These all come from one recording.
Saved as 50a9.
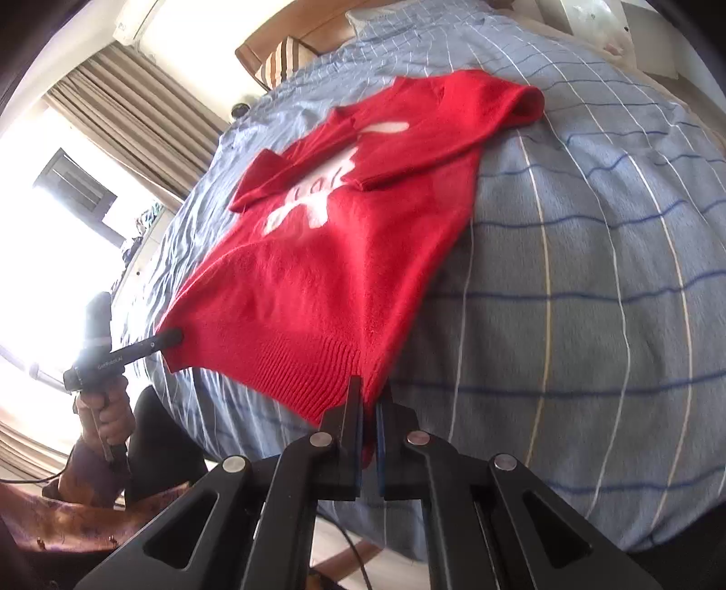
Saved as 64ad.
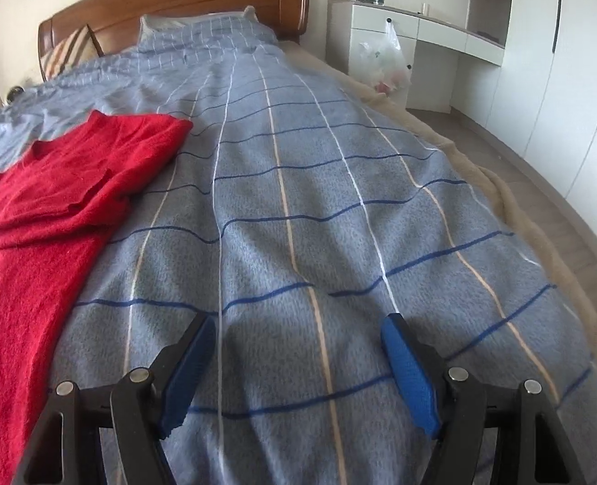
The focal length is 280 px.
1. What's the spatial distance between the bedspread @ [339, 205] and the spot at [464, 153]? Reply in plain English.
The segment joining the bedspread @ [339, 205] and the spot at [464, 153] has a length of 1.753 metres.
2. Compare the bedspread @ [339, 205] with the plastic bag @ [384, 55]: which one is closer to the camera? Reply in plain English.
In this photo, of the bedspread @ [339, 205] and the plastic bag @ [384, 55], the one closer to the camera is the bedspread.
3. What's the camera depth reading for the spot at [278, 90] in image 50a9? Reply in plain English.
The depth of the spot at [278, 90] in image 50a9 is 1.076 metres.
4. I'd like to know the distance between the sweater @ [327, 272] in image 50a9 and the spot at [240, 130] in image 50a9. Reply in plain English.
Measured point to point, the sweater @ [327, 272] in image 50a9 and the spot at [240, 130] in image 50a9 are 1.303 metres apart.
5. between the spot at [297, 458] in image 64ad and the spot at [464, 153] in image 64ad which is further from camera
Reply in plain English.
Of the spot at [297, 458] in image 64ad and the spot at [464, 153] in image 64ad, the camera is farther from the spot at [464, 153] in image 64ad.
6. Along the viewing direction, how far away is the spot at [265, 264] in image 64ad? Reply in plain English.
The spot at [265, 264] in image 64ad has a depth from the camera of 0.136 metres.
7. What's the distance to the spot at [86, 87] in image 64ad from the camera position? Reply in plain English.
From the lens, the spot at [86, 87] in image 64ad is about 0.696 metres away.
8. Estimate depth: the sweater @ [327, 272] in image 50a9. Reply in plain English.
Along the camera's viewing axis, the sweater @ [327, 272] in image 50a9 is 0.207 metres out.
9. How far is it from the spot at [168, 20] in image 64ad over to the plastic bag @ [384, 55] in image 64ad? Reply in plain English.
The real-world distance between the spot at [168, 20] in image 64ad and the plastic bag @ [384, 55] in image 64ad is approximately 1.205 metres.
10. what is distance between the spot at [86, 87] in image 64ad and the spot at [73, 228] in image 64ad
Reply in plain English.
The Euclidean distance from the spot at [86, 87] in image 64ad to the spot at [73, 228] in image 64ad measures 1.024 metres.
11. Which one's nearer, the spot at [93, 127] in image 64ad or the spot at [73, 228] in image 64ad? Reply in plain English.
Checking the spot at [93, 127] in image 64ad against the spot at [73, 228] in image 64ad, the one with less depth is the spot at [73, 228] in image 64ad.
